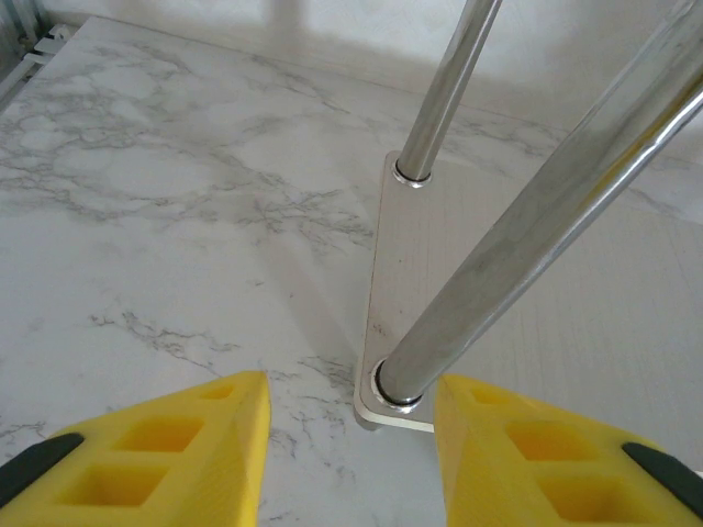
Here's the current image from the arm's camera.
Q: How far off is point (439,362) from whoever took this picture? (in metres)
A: 0.183 m.
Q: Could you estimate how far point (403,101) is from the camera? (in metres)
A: 0.474 m.
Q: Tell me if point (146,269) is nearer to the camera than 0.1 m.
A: No.
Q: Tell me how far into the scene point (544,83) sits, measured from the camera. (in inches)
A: 18.0 in.
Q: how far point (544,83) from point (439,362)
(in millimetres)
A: 400 mm.
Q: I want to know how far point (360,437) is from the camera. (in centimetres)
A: 27.3 cm.
